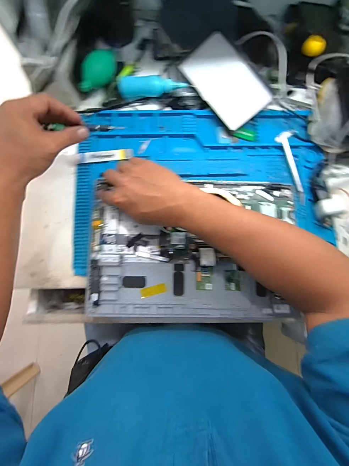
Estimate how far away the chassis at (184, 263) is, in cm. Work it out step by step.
Endpoints: (91, 221), (294, 221)
Actual span ≈ 34.9 cm
Span in pixels = 294 - 91 = 203 px
Focal length ≈ 230 px
Distance = focal length * actual span / span in pixels = 230 * 34.9 / 203 = 39.5 cm
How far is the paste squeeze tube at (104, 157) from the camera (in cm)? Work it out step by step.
Endpoints: (67, 160), (133, 153)
Actual span ≈ 12.4 cm
Span in pixels = sqrt((133 - 67)^2 + (160 - 153)^2) = 66 px
Distance = focal length * actual span / span in pixels = 230 * 12.4 / 66 = 43.2 cm
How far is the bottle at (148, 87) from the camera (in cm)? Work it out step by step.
Endpoints: (117, 87), (188, 86)
Actual span ≈ 13.7 cm
Span in pixels = sqrt((188 - 117)^2 + (87 - 86)^2) = 71 px
Distance = focal length * actual span / span in pixels = 230 * 13.7 / 71 = 44.4 cm
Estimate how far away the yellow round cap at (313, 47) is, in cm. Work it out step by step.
Endpoints: (301, 46), (326, 46)
Actual span ≈ 4.3 cm
Span in pixels = 326 - 301 = 25 px
Distance = focal length * actual span / span in pixels = 230 * 4.3 / 25 = 39.6 cm
